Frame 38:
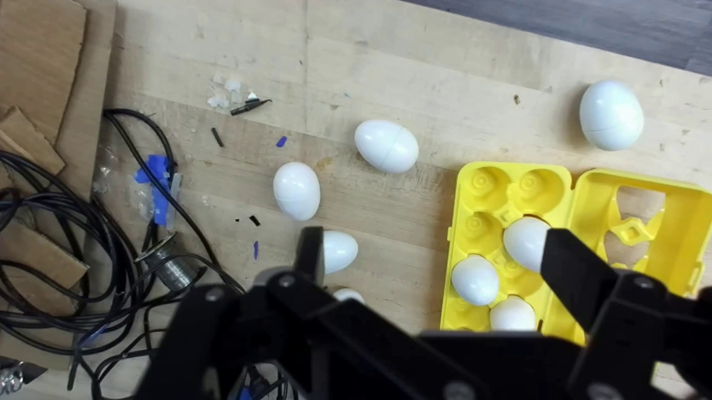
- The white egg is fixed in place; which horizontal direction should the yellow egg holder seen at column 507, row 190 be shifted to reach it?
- Left.
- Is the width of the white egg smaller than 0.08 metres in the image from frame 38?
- Yes.
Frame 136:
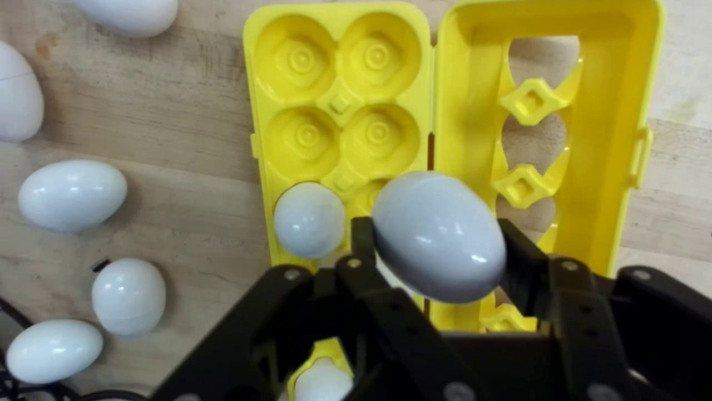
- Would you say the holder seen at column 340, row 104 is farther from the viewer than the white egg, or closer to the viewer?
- Farther.
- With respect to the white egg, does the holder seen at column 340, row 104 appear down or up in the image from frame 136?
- Up.
